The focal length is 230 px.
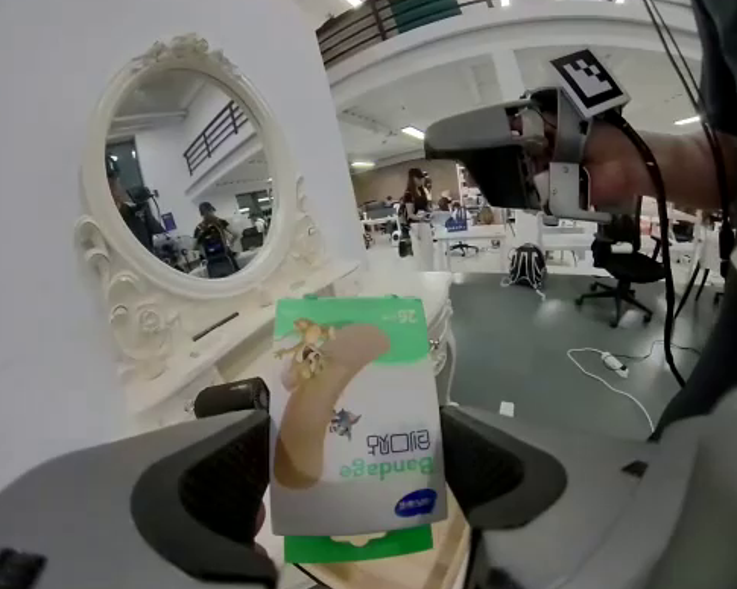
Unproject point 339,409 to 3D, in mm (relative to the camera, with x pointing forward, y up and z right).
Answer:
(84, -45, -11)

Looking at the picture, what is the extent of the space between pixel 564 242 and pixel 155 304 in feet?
9.842

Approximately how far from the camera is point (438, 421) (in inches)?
3.25

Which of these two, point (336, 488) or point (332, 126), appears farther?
point (332, 126)

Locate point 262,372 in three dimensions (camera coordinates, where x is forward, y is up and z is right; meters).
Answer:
(0.465, -0.176, -0.236)

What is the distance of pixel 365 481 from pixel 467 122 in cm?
25.6

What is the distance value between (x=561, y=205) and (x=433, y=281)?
23.37 inches

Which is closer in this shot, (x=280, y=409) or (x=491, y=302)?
(x=280, y=409)

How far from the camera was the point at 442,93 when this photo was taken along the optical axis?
2.743 meters

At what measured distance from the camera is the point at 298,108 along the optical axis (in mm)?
668

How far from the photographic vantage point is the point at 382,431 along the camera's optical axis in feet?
0.263

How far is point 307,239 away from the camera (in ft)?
2.421

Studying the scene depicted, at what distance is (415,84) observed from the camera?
2.409 metres

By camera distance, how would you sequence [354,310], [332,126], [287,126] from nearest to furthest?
1. [354,310]
2. [287,126]
3. [332,126]

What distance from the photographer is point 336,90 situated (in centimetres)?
244.9

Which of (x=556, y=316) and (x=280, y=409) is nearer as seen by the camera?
(x=280, y=409)

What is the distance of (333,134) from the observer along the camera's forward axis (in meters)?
0.866

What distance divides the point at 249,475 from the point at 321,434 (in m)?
0.030

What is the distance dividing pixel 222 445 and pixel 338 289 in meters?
0.646

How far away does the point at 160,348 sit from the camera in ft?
1.208

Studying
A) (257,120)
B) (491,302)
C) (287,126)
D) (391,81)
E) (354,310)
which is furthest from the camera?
(391,81)

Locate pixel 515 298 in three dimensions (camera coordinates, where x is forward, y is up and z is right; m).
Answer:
(1.859, -0.036, 1.316)

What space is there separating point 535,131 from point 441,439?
23.3 centimetres
